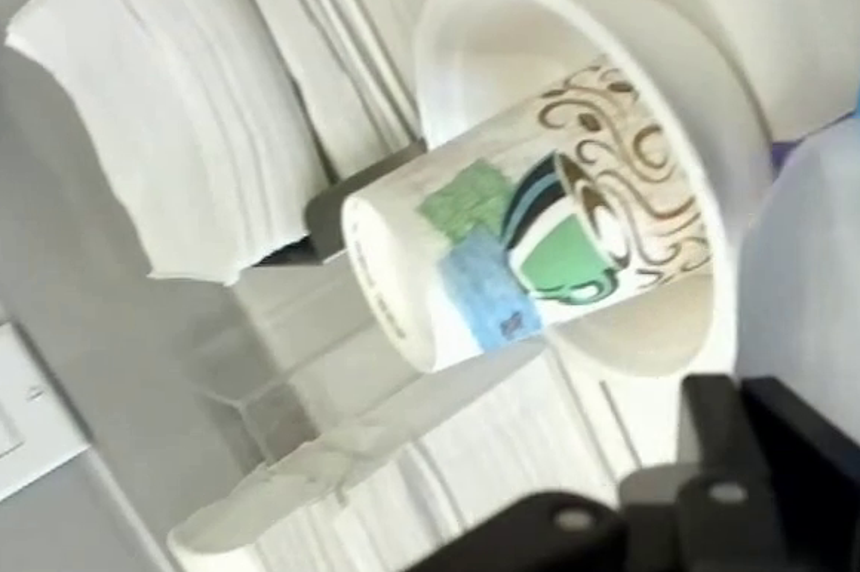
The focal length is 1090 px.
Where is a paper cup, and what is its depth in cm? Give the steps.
Position in the image: (531, 227)
Endpoints: (470, 130), (570, 321)
Size in the image = sqrt((570 - 470)^2 + (321 - 130)^2) = 216 px
Physical size: about 6.5 cm
Depth = focal length * physical size / size in the image = 1090 * 6.5 / 216 = 32.8 cm
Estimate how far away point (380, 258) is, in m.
0.331
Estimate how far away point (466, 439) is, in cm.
52.0
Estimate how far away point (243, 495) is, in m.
0.542
